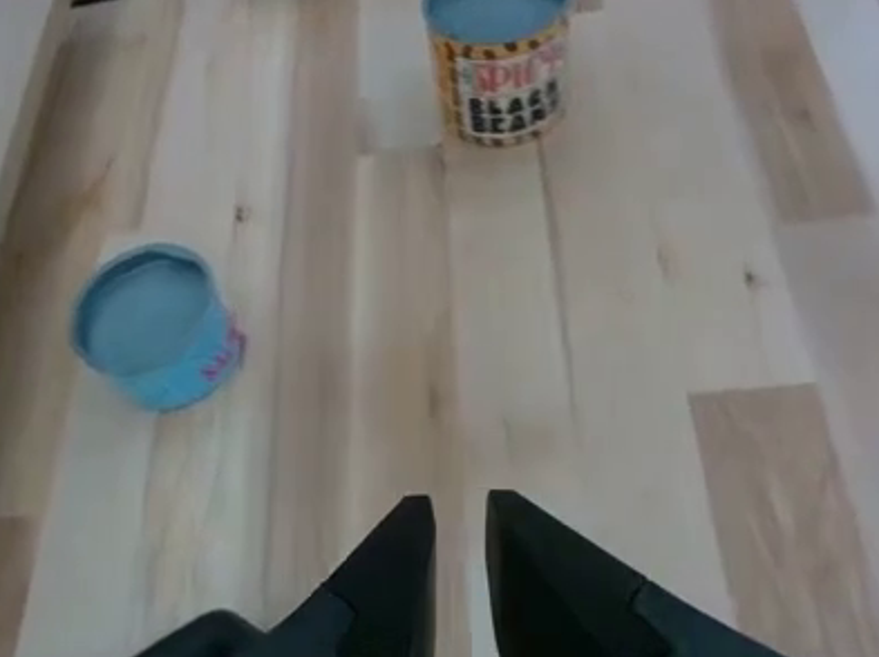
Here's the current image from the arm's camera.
the small salmon can @ (162, 343) forward separation from the fingertips along the approach axis	19.6 centimeters.
the small salmon can @ (162, 343) side-to-side offset from the gripper axis	10.6 centimeters to the left.
